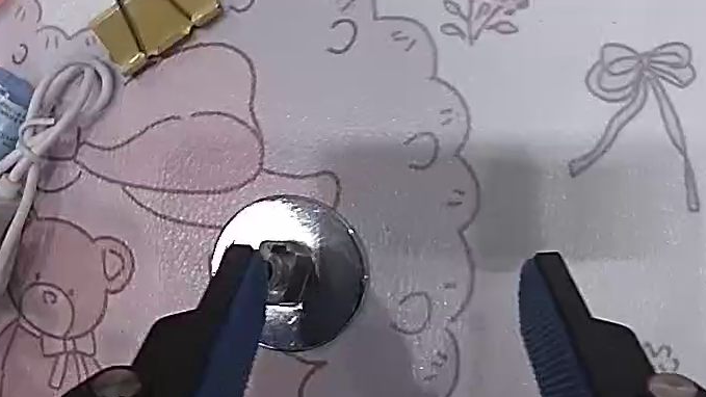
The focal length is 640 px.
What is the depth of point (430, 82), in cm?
16.1
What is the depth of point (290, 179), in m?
0.16
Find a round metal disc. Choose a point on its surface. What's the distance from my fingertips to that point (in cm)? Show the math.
Where the fingertips would meet: pixel (393, 280), depth ≈ 12.9 cm
Round metal disc: pixel (290, 229), depth ≈ 15.5 cm
Ahead = object depth - fingertip depth = 15.5 - 12.9 = 2.6 cm
Right of the fingertips ≈ -2.5 cm
Down from the fingertips ≈ -0.6 cm
Straight-line distance = √(ahead² + right² + down²) = √(2.6² + (-2.5)² + (-0.6)²) = 3.7 cm
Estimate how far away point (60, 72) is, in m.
0.17
